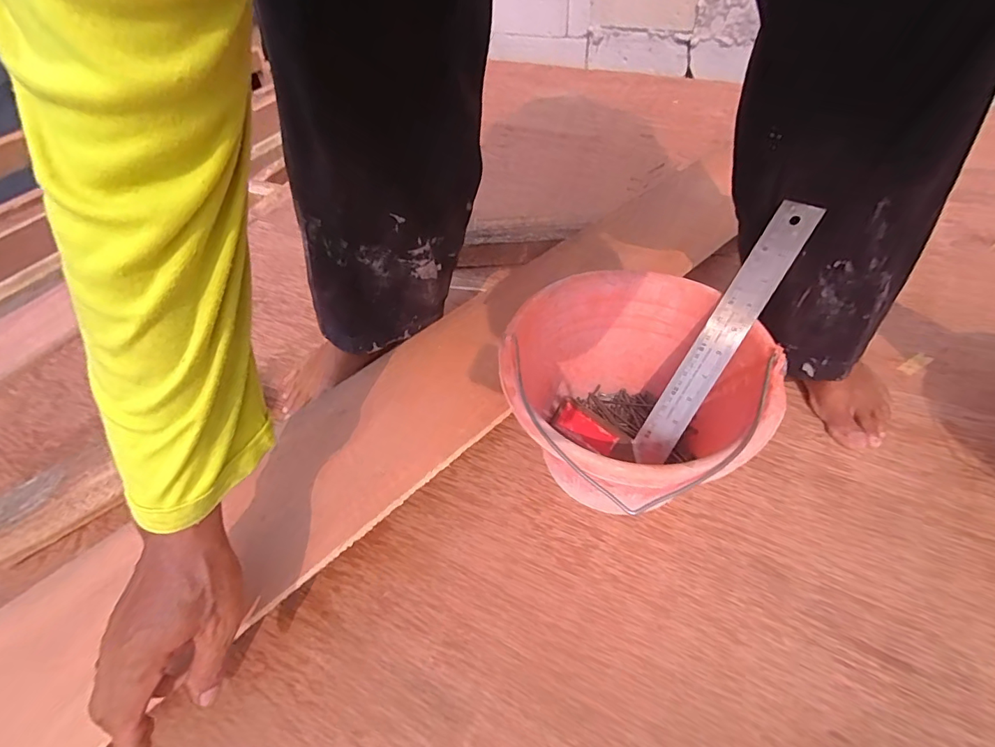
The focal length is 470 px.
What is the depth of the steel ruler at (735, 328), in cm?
44.6
